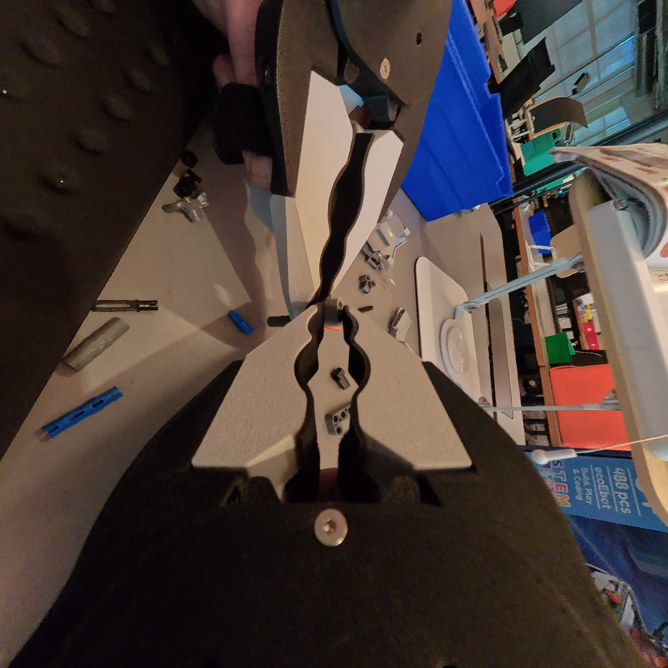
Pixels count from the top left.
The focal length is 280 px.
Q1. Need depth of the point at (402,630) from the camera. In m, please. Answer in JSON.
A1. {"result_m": 0.039}

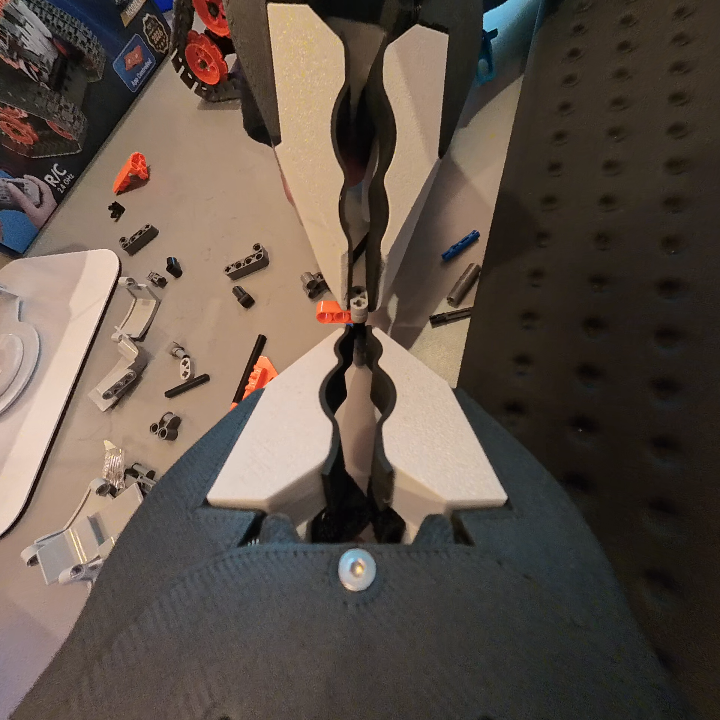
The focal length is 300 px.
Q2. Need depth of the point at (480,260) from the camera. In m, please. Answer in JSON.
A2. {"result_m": 0.172}

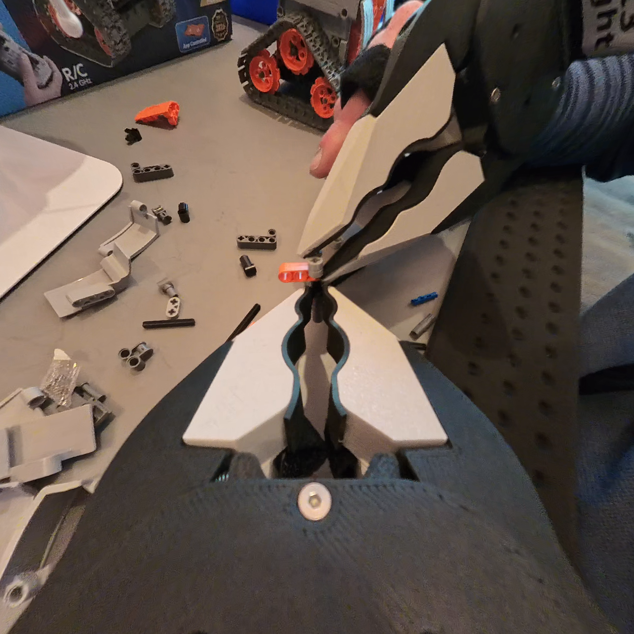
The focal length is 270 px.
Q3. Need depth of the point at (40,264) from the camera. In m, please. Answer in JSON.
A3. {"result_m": 0.185}

